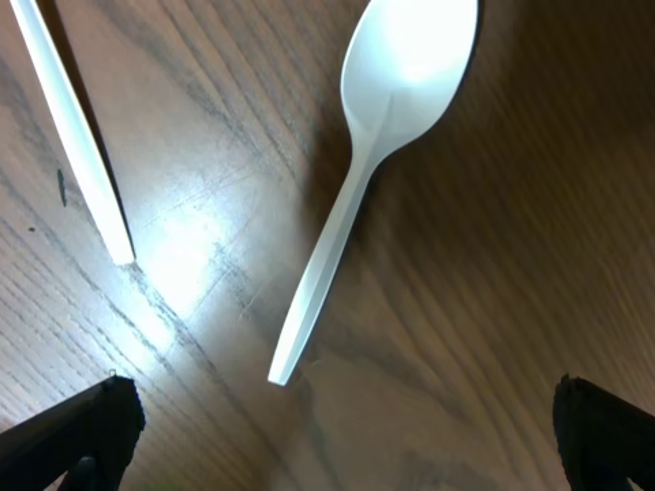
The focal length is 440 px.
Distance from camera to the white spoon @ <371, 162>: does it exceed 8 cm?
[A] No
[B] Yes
[B] Yes
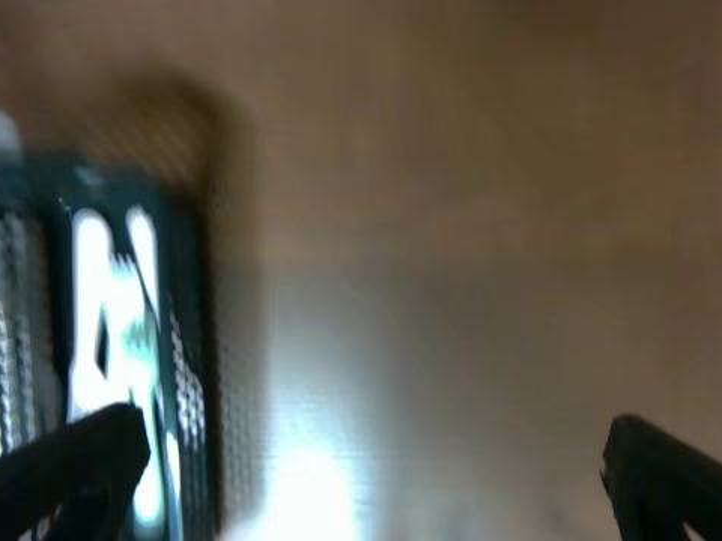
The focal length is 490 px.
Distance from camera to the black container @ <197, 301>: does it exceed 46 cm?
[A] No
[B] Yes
[A] No
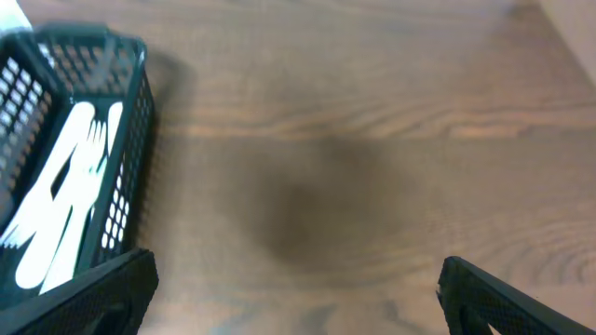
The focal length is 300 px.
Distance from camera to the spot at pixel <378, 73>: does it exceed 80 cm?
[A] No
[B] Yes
[A] No
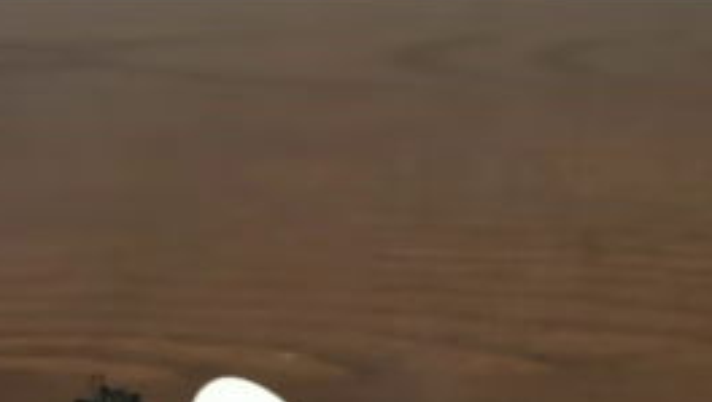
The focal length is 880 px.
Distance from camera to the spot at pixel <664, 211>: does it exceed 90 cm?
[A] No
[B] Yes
[A] No
